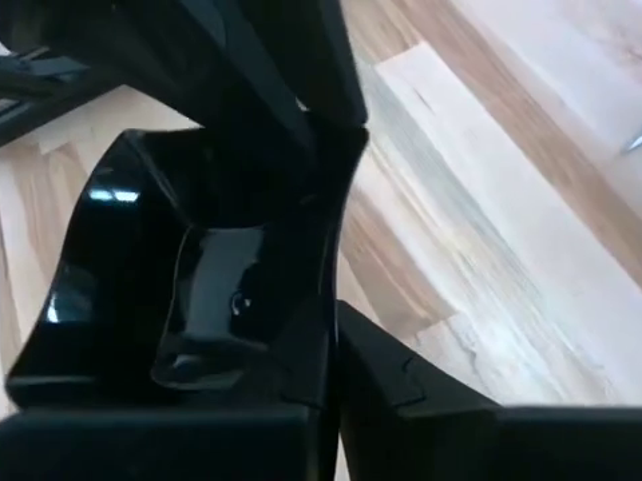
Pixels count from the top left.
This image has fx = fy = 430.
**Question:** How much more remote from the camera is point x=550, y=354 than point x=294, y=384, in cm? Round it. Answer in a sentence.
**Answer:** The additional distance from the camera to point x=550, y=354, beyond point x=294, y=384, is 17 cm.

**Question:** Which of point x=137, y=449 or point x=222, y=84 is the shorter distance from the camera? Answer in a sentence.
**Answer:** Depth-wise, of point x=137, y=449 and point x=222, y=84, the nearer is point x=137, y=449.

**Question:** I need to know which of point x=399, y=275 and point x=111, y=28 is farther from the camera. Answer in a sentence.
**Answer:** In this photo, of point x=399, y=275 and point x=111, y=28, the more distant one is point x=399, y=275.

**Question:** how about point x=23, y=303, is it farther than 60 cm from the camera
**Answer:** no

**Question:** Judging from the image, how far is point x=550, y=354 from point x=294, y=384, in cm? Round it. Answer in a sentence.
**Answer:** The distance of point x=550, y=354 from point x=294, y=384 is about 21 cm.

